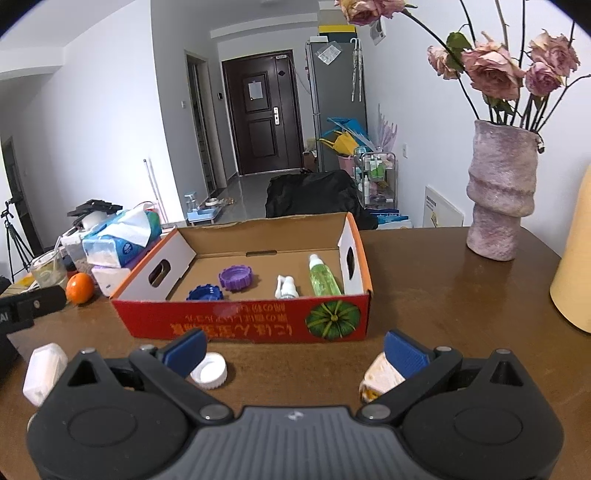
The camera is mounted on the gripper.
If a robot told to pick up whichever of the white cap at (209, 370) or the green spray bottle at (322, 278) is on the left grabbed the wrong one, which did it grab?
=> the green spray bottle
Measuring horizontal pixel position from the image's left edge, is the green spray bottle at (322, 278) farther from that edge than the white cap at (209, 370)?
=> yes
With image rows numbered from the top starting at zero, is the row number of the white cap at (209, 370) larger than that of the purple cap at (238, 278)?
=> yes
